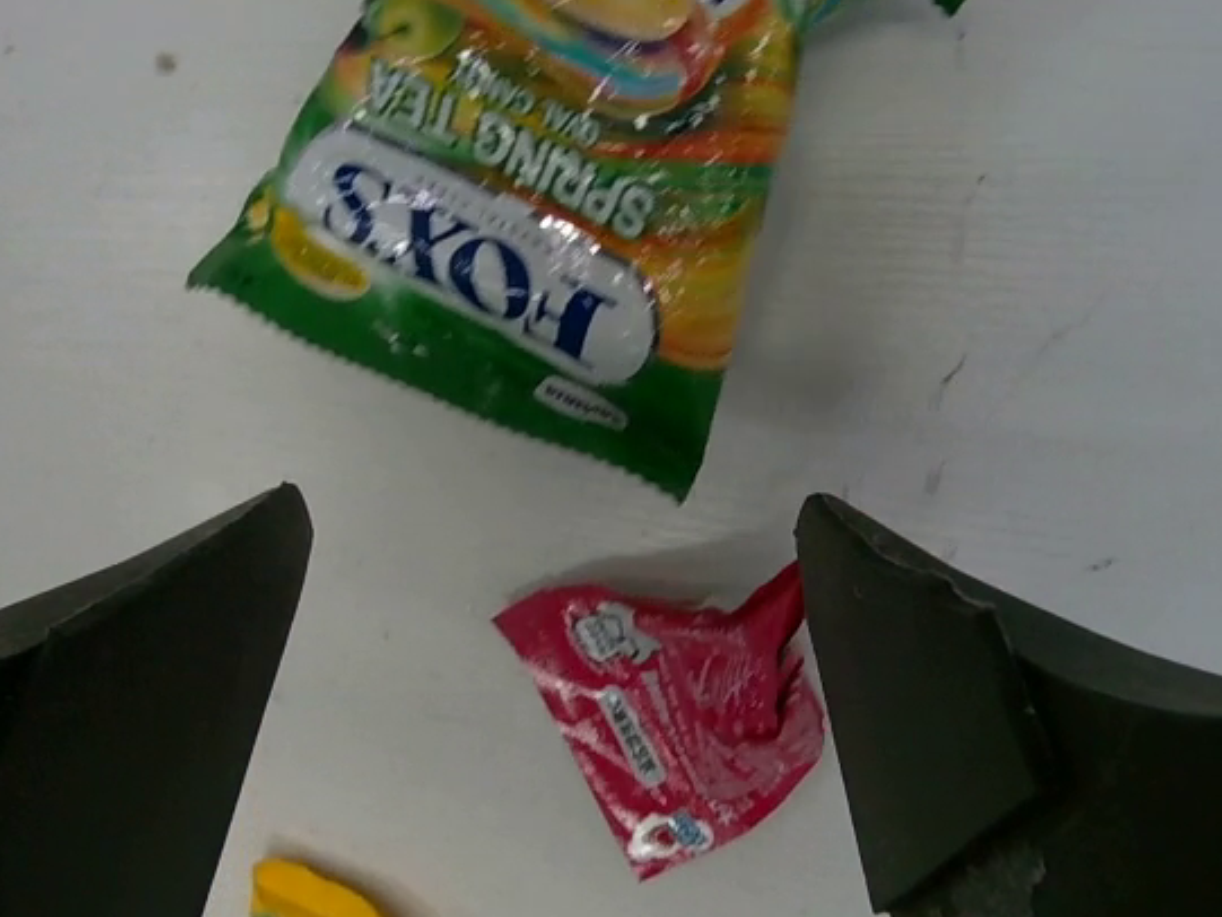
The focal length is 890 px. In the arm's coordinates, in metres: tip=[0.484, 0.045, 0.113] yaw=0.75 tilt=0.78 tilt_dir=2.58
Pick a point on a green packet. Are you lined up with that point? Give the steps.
Green packet: pixel (543, 156)
Going straight down, the gripper lands at: (616, 459)
Gap right in the picture ≈ -0.017 m
Gap up in the picture ≈ 0.065 m
Picture right, in the arm's axes = (cos(yaw), sin(yaw)) = (cos(0.75), sin(0.75)) = (0.732, 0.682)
Picture up, in the arm's axes = (-sin(yaw), cos(yaw)) = (-0.682, 0.732)
Move = gap right * picture right + gap up * picture up = -0.017 * (0.732, 0.682) + 0.065 * (-0.682, 0.732) = (-0.057, 0.036) m
New position = tip + move = (0.484, 0.045) + (-0.057, 0.036) = (0.427, 0.081) m
Distance to move = sqrt((-0.057)^2 + 0.036^2) = 0.067 m
Lined up (within 0.02 m)? 0.067 >= 0.02, so no
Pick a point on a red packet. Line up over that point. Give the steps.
Red packet: pixel (667, 730)
Going straight down, the gripper lands at: (616, 459)
Gap right in the picture ≈ 0.007 m
Gap up in the picture ≈ -0.087 m
Picture right, in the arm's axes = (cos(yaw), sin(yaw)) = (cos(0.75), sin(0.75)) = (0.732, 0.682)
Picture up, in the arm's axes = (-sin(yaw), cos(yaw)) = (-0.682, 0.732)
Move = gap right * picture right + gap up * picture up = 0.007 * (0.732, 0.682) + (-0.087) * (-0.682, 0.732) = (0.064, -0.059) m
New position = tip + move = (0.484, 0.045) + (0.064, -0.059) = (0.548, -0.014) m
Distance to move = sqrt(0.064^2 + (-0.059)^2) = 0.087 m
Lined up before moving (within 0.02 m)? 0.087 >= 0.02, so no
